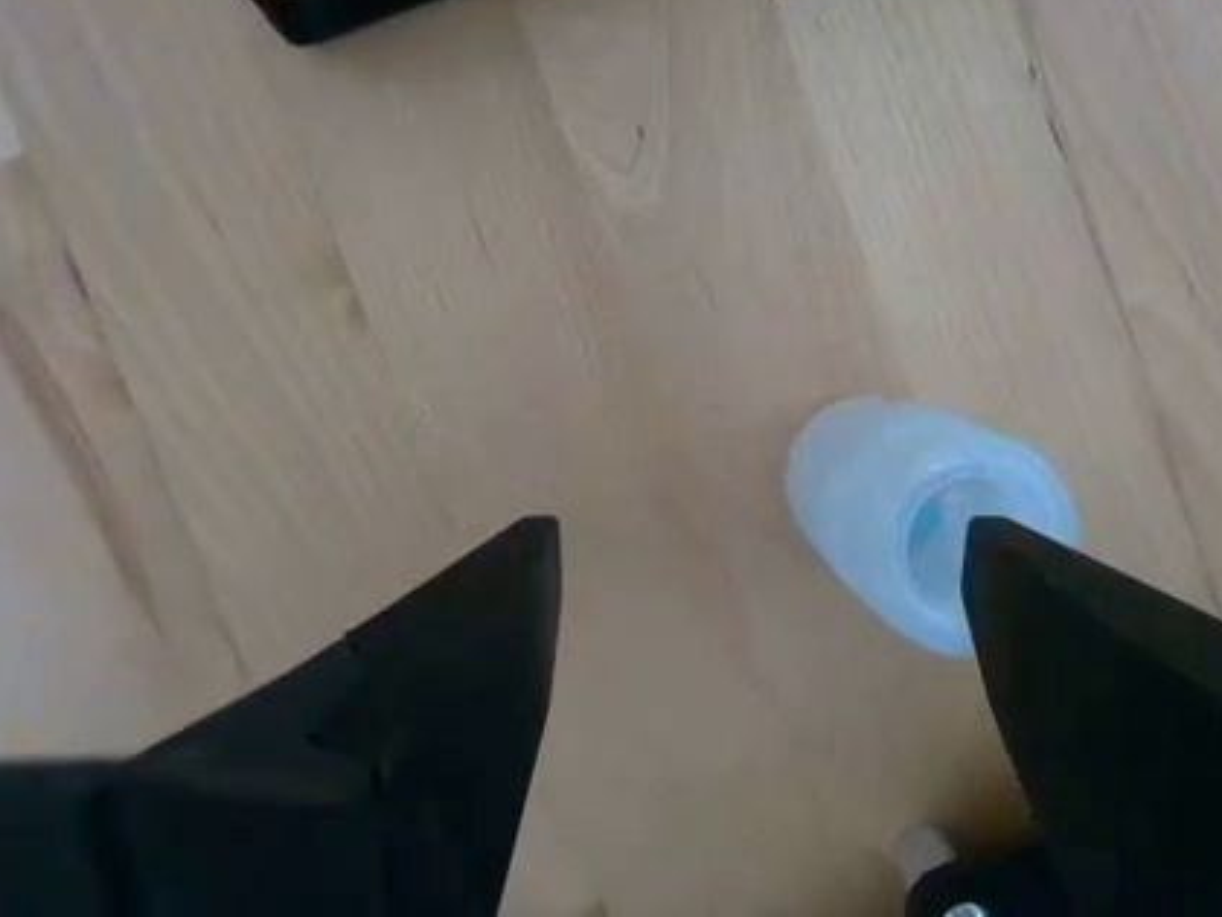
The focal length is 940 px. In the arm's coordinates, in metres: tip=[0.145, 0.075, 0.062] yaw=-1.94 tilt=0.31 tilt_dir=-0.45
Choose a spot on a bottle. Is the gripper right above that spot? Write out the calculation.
Bottle: pixel (874, 490)
Spot straight below the gripper: (739, 460)
Offset right in the picture ≈ 0.017 m
Offset up in the picture ≈ 0.001 m
Picture right, in the arm's axes = (cos(yaw), sin(yaw)) = (cos(-1.94), sin(-1.94)) = (-0.361, -0.933)
Picture up, in the arm's axes = (-sin(yaw), cos(yaw)) = (0.933, -0.361)
Move = offset right × picture right + offset up × picture up = 0.017 × (-0.361, -0.933) + 0.001 × (0.933, -0.361) = (-0.005, -0.016) m
Goal = tip + move = (0.145, 0.075) + (-0.005, -0.016) = (0.140, 0.059) m
Distance to move = √((-0.005)² + (-0.016)²) = 0.017 m
Lined up (within 0.02 m)? 0.017 < 0.02, so yes
